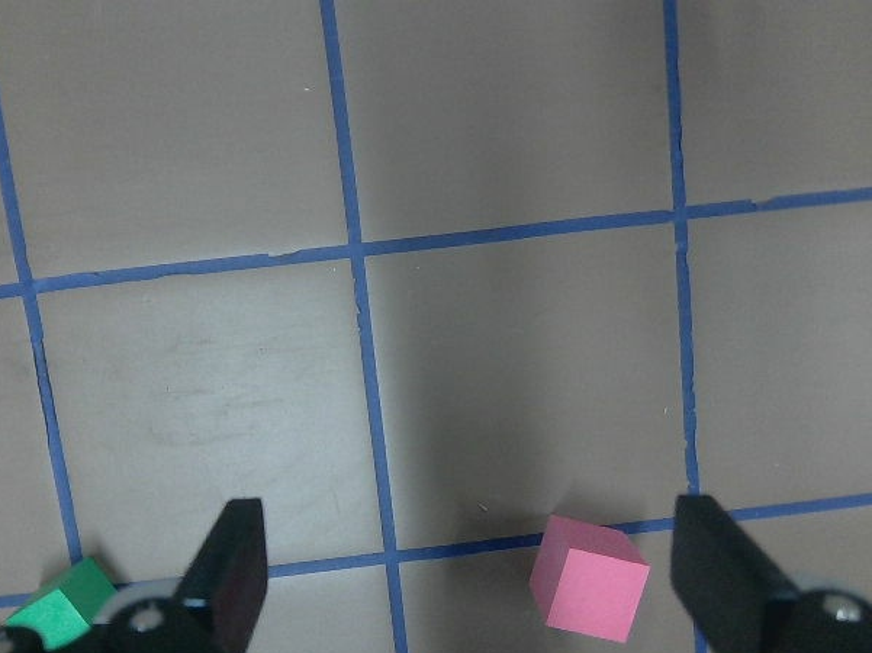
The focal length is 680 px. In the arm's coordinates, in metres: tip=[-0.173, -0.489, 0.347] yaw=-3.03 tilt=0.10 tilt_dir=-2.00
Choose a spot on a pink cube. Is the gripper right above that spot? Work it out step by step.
Pink cube: at (589, 573)
Spot straight below the gripper: (420, 343)
Error right in the picture ~ 0.114 m
Error up in the picture ~ -0.157 m
Picture right, in the arm's axes = (cos(yaw), sin(yaw)) = (cos(-3.03), sin(-3.03)) = (-0.994, -0.111)
Picture up, in the arm's axes = (-sin(yaw), cos(yaw)) = (0.111, -0.994)
Move = error right * picture right + error up * picture up = 0.114 * (-0.994, -0.111) + (-0.157) * (0.111, -0.994) = (-0.131, 0.143) m
New position = tip + move = (-0.173, -0.489) + (-0.131, 0.143) = (-0.304, -0.346) m
Distance to move = sqrt((-0.131)**2 + 0.143**2) = 0.194 m
Lined up (within 0.02 m)? 0.194 >= 0.02, so no
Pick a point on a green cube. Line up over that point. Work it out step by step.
Green cube: at (61, 610)
Spot straight below the gripper: (420, 343)
Error right in the picture ~ -0.254 m
Error up in the picture ~ -0.179 m
Picture right, in the arm's axes = (cos(yaw), sin(yaw)) = (cos(-3.03), sin(-3.03)) = (-0.994, -0.111)
Picture up, in the arm's axes = (-sin(yaw), cos(yaw)) = (0.111, -0.994)
Move = error right * picture right + error up * picture up = -0.254 * (-0.994, -0.111) + (-0.179) * (0.111, -0.994) = (0.233, 0.206) m
New position = tip + move = (-0.173, -0.489) + (0.233, 0.206) = (0.060, -0.283) m
Distance to move = sqrt(0.233**2 + 0.206**2) = 0.311 m
Lined up before moving (within 0.02 m)? 0.311 >= 0.02, so no
